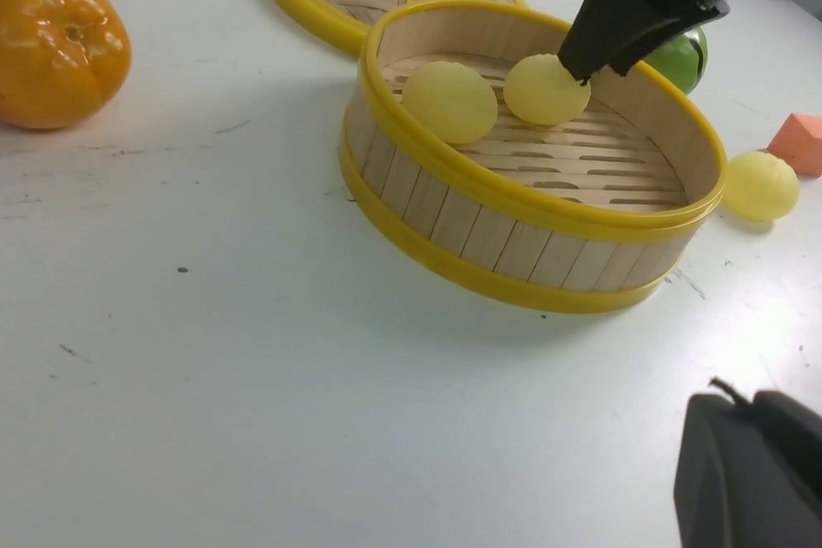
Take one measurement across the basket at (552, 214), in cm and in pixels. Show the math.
Physical span ≈ 19.6 cm
Edge pixels: (358, 73), (686, 244)
Apparent span = √((686 − 358)² + (244 − 73)²) = 370 px
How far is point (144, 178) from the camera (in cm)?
36.8
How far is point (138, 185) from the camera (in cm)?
36.3
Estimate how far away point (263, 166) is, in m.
0.404
